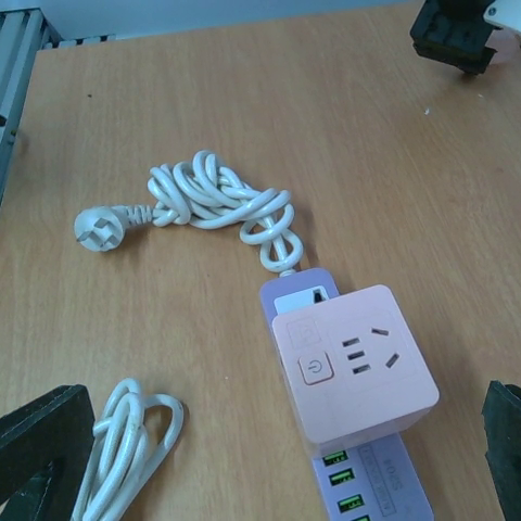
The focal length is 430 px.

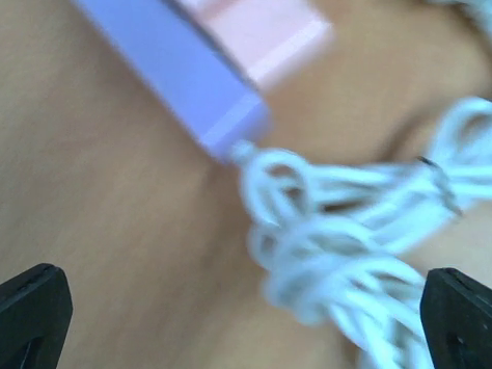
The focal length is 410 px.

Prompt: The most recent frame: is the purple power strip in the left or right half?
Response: left

